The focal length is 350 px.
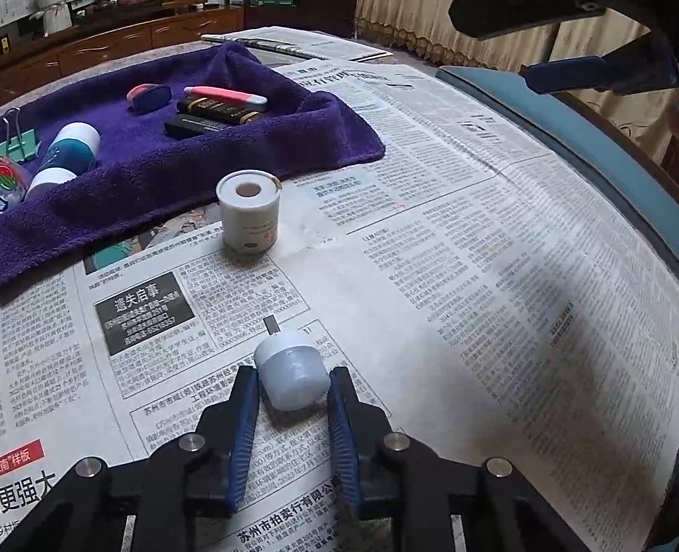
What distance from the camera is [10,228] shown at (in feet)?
0.357

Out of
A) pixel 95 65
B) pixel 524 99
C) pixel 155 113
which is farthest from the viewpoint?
pixel 95 65

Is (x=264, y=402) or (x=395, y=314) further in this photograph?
(x=395, y=314)

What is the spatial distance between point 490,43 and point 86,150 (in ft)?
8.096

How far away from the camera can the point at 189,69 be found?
0.282 meters

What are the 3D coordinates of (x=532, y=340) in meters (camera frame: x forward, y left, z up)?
(0.163, -0.106, -0.033)

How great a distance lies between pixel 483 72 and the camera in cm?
87.2

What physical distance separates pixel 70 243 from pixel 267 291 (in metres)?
0.105

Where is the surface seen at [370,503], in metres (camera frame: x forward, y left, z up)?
(0.063, -0.008, -0.049)

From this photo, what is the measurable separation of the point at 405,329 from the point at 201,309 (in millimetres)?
91

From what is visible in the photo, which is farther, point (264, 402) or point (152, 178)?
point (152, 178)

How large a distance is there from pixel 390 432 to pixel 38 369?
14.4 centimetres

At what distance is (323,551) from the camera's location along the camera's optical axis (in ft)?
0.291

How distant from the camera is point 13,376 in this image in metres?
0.095

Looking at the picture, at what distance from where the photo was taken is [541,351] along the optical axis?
16.0 cm

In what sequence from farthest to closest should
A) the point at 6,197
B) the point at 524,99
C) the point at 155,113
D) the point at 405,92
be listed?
the point at 524,99 > the point at 405,92 > the point at 155,113 > the point at 6,197

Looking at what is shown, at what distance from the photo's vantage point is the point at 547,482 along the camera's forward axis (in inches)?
4.50

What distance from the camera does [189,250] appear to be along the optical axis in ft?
0.521

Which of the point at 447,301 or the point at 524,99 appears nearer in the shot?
the point at 447,301

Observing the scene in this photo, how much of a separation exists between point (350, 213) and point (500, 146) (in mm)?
224

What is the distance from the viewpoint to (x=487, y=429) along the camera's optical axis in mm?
128

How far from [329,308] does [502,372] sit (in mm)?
90

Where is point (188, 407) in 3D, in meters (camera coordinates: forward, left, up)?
(0.112, 0.055, -0.049)
